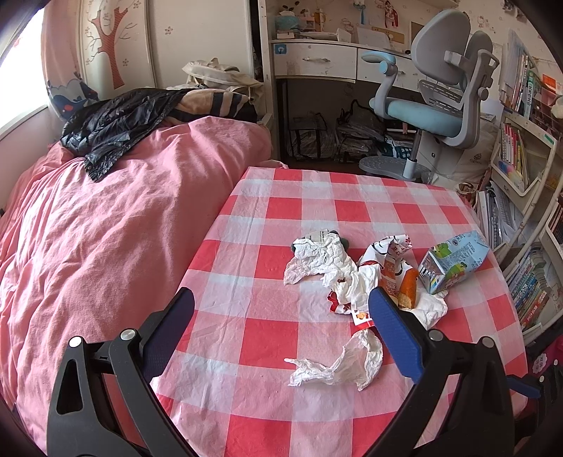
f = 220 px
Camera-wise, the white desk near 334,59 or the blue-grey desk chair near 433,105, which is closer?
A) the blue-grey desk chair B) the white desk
A) the blue-grey desk chair
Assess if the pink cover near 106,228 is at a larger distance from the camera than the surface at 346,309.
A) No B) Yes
B) Yes
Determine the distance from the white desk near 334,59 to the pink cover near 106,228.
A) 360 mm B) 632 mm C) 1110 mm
C) 1110 mm
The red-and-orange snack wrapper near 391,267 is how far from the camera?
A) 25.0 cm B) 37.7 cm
A) 25.0 cm
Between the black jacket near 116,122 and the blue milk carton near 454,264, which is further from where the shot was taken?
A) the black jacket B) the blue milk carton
A) the black jacket
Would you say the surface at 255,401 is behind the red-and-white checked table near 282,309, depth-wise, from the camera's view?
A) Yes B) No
B) No
